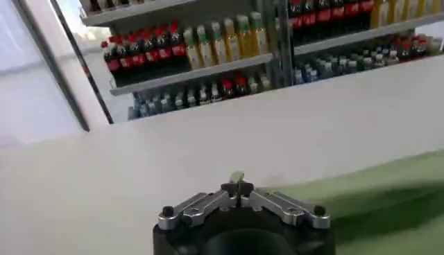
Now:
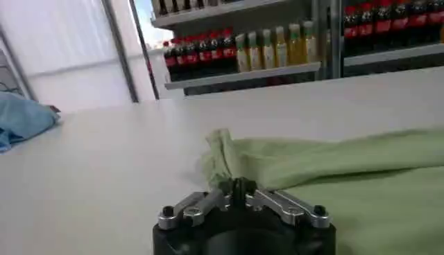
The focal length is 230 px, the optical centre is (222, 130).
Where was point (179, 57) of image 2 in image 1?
[122, 59]
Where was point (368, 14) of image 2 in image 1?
[310, 3]
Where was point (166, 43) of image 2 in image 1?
[105, 43]
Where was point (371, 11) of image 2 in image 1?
[312, 0]
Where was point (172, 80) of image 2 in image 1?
[118, 86]
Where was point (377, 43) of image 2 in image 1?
[321, 31]
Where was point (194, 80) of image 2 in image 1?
[143, 83]
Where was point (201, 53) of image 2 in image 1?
[147, 52]
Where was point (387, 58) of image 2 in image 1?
[330, 45]
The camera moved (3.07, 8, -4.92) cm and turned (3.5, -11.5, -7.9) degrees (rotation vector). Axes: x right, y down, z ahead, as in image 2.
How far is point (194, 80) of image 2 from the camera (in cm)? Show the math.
Same point in image 1: (143, 83)
Lens distortion: small
Without the rotation = (143, 83) rotated by (-3.5, 11.5, 7.9) degrees = (198, 92)
Disparity in y = 92 - 80 = 12 px
Pixels from centre = 92 - 130 = -38 px
Depth = (focal length * move down - pixels from centre * move ahead) / disparity = (230 * 8 - (-38) * (-4.92)) / 12 = (1840 - 186.96) / 12 = 1653.04 / 12 = 137.8 cm
